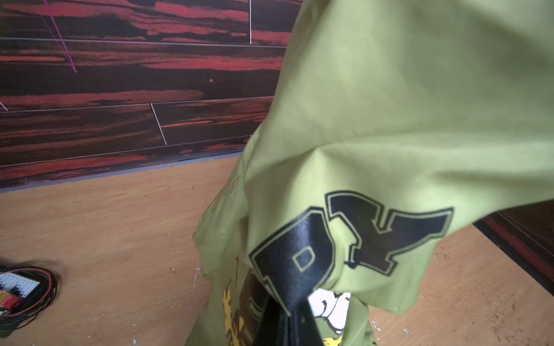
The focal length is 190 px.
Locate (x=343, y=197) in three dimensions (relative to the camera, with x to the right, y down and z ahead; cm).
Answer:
(2.1, 0.7, 7.0)

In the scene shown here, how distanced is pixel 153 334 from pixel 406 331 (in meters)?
0.40

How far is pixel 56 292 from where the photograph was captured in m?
0.31

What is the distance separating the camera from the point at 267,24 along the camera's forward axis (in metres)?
0.42

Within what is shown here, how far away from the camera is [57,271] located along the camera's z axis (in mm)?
327

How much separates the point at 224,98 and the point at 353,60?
1.588 feet

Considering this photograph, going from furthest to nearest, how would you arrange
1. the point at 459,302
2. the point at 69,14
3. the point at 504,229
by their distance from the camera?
the point at 504,229, the point at 459,302, the point at 69,14

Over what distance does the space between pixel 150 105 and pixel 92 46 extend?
0.12 meters

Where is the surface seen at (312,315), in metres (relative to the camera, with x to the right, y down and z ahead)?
(0.009, 0.046, 0.069)

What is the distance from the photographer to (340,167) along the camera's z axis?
0.07m

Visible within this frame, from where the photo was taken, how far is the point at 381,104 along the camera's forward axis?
6.3cm

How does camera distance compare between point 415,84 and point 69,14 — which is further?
point 69,14

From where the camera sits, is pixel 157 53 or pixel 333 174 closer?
pixel 333 174

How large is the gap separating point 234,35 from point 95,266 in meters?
0.48

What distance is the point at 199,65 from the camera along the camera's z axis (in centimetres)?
42.0

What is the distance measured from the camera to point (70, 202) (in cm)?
41.6

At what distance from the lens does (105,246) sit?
36.3 cm
